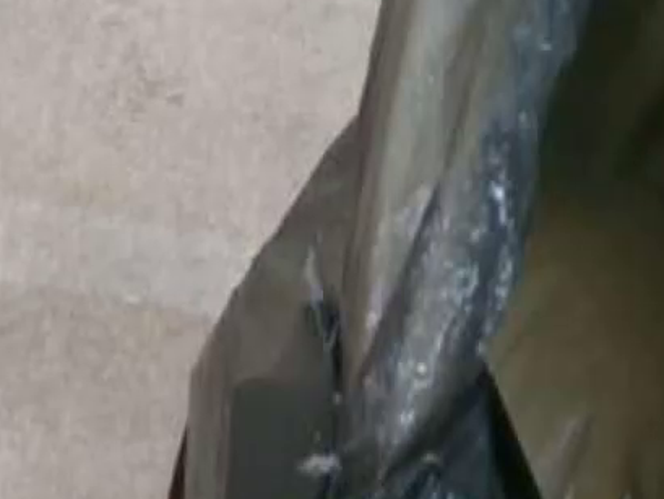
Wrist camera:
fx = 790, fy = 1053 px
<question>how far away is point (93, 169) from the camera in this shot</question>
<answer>47.3cm</answer>
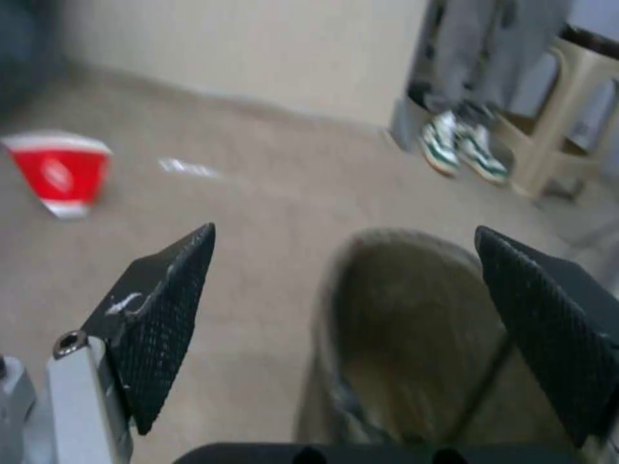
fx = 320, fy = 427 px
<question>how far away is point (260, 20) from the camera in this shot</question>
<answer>104.4cm</answer>
